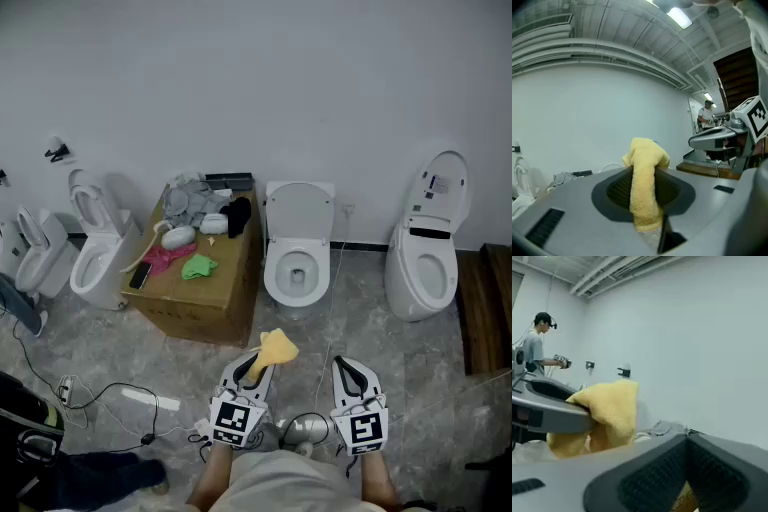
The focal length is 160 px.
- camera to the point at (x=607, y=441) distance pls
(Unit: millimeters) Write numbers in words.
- Two hundred five millimetres.
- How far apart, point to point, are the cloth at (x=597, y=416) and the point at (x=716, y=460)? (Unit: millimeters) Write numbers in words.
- One hundred thirty-nine millimetres.
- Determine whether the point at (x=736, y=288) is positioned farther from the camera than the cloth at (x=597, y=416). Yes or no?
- Yes.
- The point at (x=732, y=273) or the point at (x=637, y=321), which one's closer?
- The point at (x=732, y=273).
